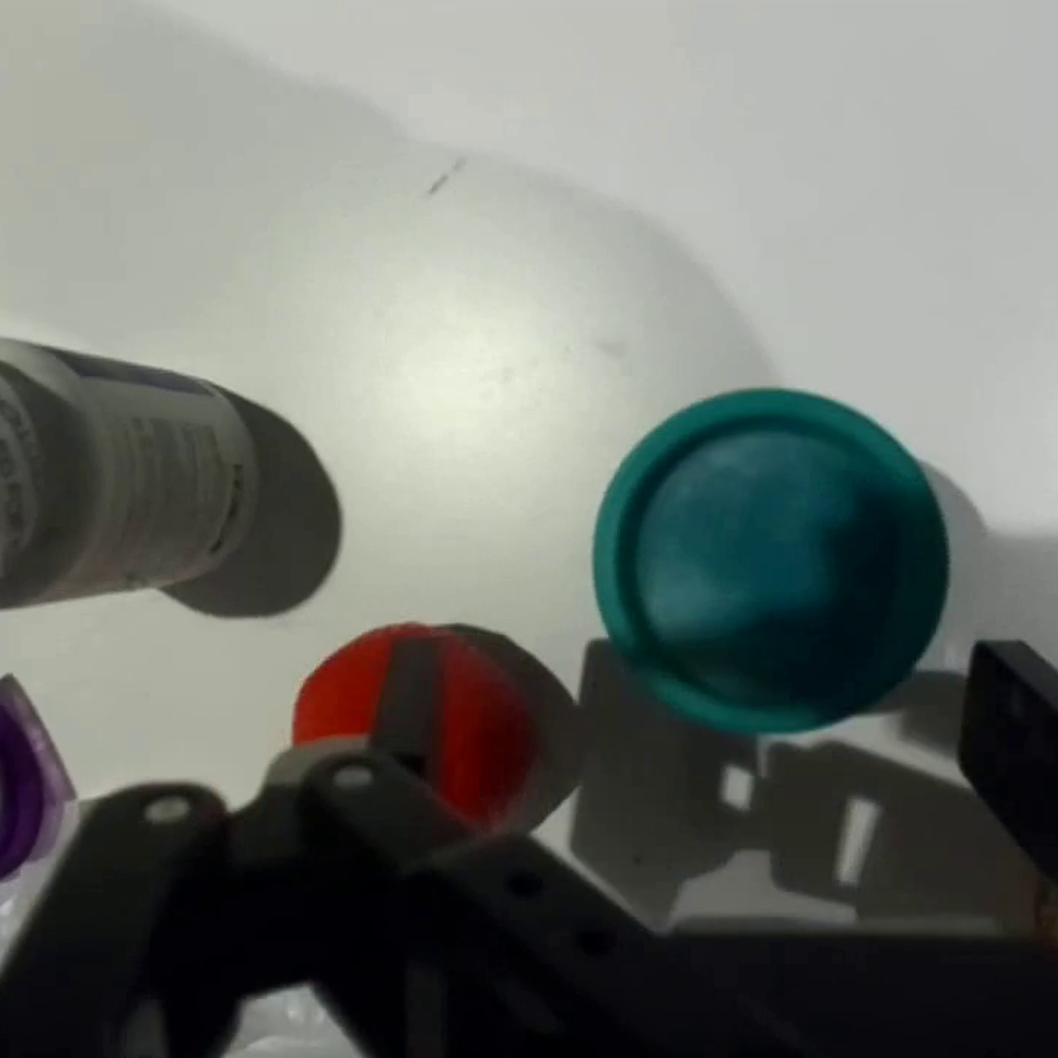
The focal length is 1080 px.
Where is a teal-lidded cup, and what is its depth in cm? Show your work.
Position in the image: (769, 560)
Opposite edges: (594, 562), (949, 562)
Apparent size = 949 − 594 = 355 px
Real size ≈ 5.1 cm
Depth = focal length × real size ÷ apparent size = 1080 × 5.1 ÷ 355 = 15.5 cm
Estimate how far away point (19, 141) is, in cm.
24.6
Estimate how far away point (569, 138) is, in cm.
21.7
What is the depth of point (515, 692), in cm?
20.9
